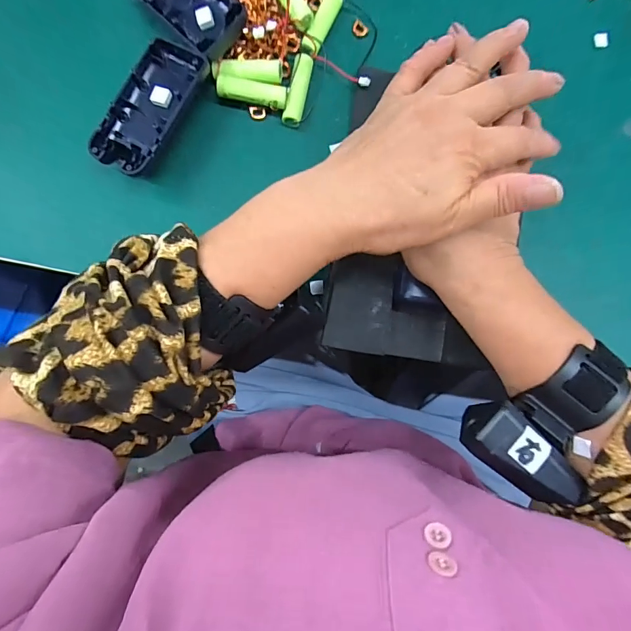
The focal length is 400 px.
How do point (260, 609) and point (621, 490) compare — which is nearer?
point (260, 609)

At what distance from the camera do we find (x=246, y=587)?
0.15 metres

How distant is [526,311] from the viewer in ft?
0.76

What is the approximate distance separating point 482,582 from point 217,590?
4.30 inches

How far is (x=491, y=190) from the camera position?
0.20 meters

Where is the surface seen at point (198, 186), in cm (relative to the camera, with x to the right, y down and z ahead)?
(-8.9, -9.8, 30.6)

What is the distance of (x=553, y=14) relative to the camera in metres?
0.34

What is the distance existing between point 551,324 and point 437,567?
0.14 meters

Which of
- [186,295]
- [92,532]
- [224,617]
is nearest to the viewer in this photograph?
[224,617]

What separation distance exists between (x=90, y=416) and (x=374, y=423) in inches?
11.62

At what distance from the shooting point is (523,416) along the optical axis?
234 mm

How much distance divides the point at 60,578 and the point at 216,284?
13.0 centimetres

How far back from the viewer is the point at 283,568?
0.521ft

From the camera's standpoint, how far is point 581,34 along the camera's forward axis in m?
0.34

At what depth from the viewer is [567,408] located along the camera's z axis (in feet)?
0.75

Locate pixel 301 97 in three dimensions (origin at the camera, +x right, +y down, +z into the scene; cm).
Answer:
(-1.0, -16.3, 30.0)

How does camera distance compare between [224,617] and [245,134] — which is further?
[245,134]

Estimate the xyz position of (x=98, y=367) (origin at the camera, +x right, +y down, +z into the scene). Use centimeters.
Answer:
(-10.5, 2.5, 19.4)

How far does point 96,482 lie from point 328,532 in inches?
4.54

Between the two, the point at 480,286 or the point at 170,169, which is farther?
the point at 170,169

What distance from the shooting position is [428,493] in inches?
8.47

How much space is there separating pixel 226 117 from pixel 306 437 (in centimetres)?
29.5

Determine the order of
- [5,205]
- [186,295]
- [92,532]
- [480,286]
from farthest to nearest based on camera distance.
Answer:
[5,205] → [480,286] → [186,295] → [92,532]
